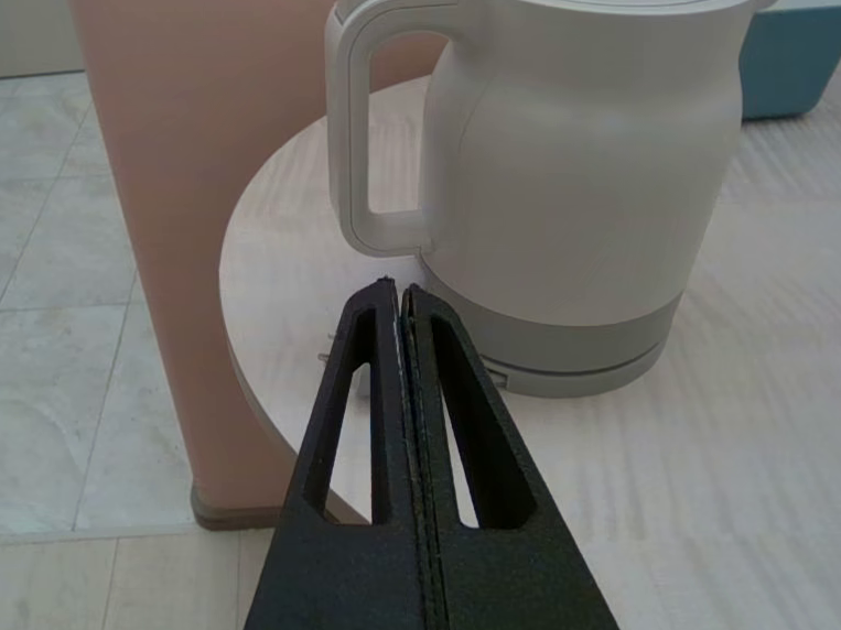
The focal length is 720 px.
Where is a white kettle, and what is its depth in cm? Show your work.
Location: (578, 144)
Edges: (326, 69), (719, 194)
Span in the image = √((719 - 326)² + (194 - 69)²) = 412 px
Real span ≈ 17.5 cm
Depth = focal length × real span / span in the image = 720 × 17.5 / 412 = 30.6 cm
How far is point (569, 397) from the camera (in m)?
0.365
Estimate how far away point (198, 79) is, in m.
0.699
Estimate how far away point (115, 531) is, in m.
1.236
